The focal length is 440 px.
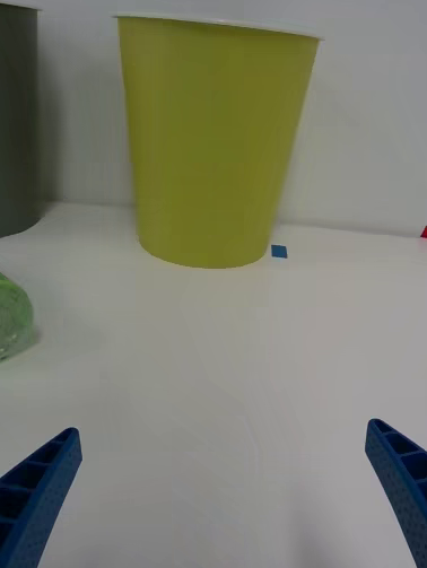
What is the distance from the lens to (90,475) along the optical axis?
24.0cm

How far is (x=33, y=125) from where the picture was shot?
51.3cm

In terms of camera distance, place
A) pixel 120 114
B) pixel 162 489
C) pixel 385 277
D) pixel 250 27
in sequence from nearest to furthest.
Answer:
pixel 162 489
pixel 250 27
pixel 385 277
pixel 120 114

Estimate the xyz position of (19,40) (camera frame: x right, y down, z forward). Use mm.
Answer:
(-190, -239, 449)

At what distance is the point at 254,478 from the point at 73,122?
0.518 m

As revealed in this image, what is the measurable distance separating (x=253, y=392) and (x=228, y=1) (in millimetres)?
452

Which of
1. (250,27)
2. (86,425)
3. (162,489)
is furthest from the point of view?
(250,27)

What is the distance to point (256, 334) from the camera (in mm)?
379

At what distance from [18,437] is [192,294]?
0.214 meters

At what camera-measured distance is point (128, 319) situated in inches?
15.14

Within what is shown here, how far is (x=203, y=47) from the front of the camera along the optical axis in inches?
14.61

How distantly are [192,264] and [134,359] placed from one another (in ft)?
0.573

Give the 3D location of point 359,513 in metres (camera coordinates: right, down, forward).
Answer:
(0.080, 0.125, 0.231)

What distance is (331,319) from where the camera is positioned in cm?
41.3

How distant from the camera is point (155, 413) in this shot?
0.942 ft

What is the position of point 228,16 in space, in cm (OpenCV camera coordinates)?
(1.8, -31.1, 52.9)

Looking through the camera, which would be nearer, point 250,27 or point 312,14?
point 250,27

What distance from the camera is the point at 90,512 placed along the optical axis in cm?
22.1

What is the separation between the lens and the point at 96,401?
0.292 m

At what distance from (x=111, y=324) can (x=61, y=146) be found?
1.129 feet

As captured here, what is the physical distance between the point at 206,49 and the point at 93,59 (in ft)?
0.817

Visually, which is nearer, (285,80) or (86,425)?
(86,425)
